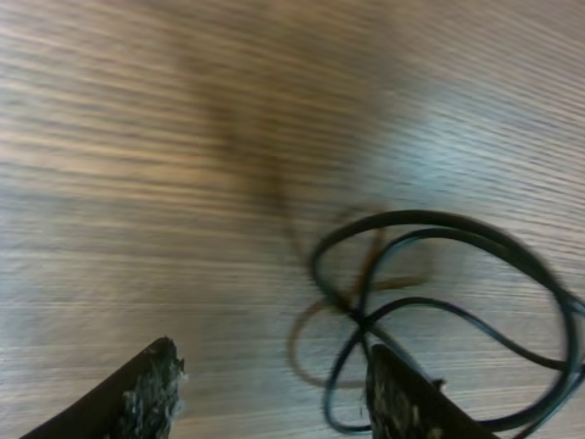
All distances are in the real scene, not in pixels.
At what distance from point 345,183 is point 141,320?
8.1 cm

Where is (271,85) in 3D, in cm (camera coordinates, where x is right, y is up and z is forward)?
(-0.6, 3.9, 11.6)

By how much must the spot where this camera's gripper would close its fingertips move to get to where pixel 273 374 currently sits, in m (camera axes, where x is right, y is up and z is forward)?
(-0.003, -0.027, 0.060)

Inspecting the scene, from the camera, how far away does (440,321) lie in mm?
183

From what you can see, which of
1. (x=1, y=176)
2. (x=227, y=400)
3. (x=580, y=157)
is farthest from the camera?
(x=580, y=157)

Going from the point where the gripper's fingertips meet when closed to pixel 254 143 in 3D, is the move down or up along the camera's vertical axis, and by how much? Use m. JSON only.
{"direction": "up", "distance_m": 0.057}

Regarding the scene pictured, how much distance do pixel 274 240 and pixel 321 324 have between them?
0.143 feet

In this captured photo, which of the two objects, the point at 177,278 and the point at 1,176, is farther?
the point at 177,278

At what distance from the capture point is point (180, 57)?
104 millimetres

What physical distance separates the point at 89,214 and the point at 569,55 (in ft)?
0.600

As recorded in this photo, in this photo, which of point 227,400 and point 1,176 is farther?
point 227,400

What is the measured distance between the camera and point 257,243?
0.433ft

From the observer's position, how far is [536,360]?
227mm

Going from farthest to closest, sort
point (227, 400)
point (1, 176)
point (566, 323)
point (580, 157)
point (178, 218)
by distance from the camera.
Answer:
point (566, 323), point (580, 157), point (227, 400), point (178, 218), point (1, 176)

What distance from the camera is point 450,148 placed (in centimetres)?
15.0

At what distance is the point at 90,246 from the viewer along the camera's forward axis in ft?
0.366

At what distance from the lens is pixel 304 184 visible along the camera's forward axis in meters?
0.131

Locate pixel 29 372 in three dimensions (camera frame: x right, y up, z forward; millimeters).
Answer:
(-81, -47, 117)

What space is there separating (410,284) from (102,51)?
0.138 meters

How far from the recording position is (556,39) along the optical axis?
15.2 cm

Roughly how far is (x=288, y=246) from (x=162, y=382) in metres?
0.066

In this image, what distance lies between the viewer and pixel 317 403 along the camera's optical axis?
0.170m

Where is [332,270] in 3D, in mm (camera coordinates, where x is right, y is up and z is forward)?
(15, -19, 148)

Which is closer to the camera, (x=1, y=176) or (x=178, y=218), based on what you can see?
(x=1, y=176)

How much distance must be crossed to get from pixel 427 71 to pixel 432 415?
0.364 ft

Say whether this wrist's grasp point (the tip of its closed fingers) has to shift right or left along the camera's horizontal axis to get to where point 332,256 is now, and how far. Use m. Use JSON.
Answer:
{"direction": "right", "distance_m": 0.019}

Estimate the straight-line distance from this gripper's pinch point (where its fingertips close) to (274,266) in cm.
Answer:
4.7
